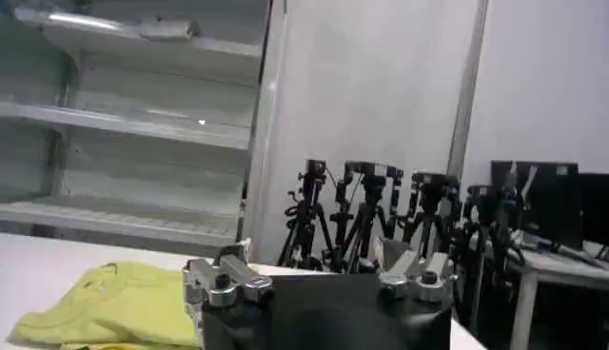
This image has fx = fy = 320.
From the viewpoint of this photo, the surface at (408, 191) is 175.8 centimeters away.
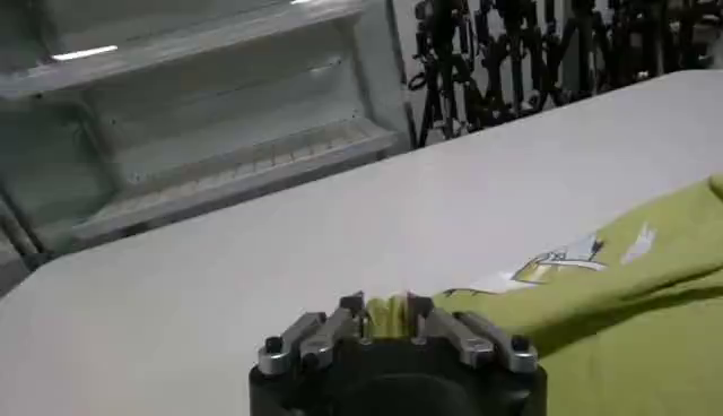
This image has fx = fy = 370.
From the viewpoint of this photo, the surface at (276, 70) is 129.1 centimeters away.
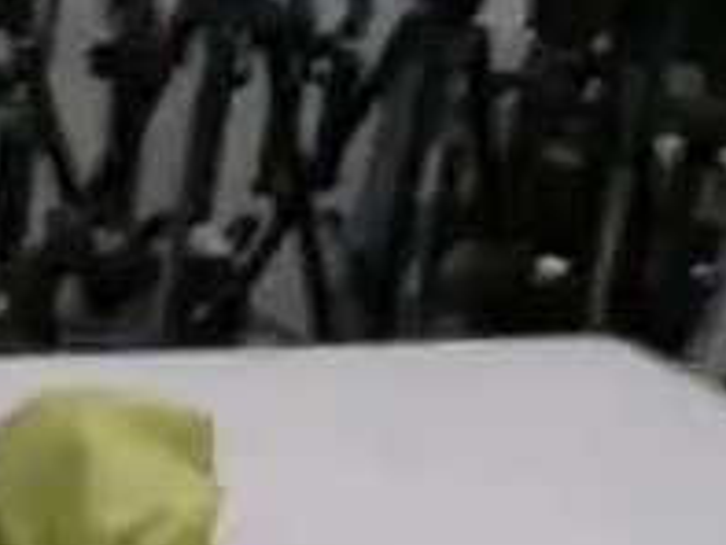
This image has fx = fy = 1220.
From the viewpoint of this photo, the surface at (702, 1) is 147.3 centimeters away.
